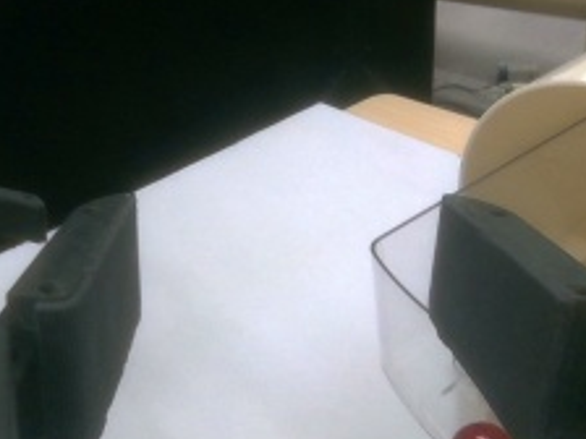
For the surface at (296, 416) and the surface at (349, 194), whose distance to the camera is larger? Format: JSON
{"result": "surface at (349, 194)"}

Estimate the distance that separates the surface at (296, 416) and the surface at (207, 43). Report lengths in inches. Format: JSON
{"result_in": 31.9}

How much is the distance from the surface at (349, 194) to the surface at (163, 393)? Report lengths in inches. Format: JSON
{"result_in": 9.3}

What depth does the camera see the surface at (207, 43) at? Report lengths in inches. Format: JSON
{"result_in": 39.4}

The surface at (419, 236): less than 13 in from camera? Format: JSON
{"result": true}

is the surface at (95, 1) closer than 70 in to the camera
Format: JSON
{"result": true}

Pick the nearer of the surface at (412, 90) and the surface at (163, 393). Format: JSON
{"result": "surface at (163, 393)"}

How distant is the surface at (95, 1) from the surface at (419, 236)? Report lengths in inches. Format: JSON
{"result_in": 31.6}

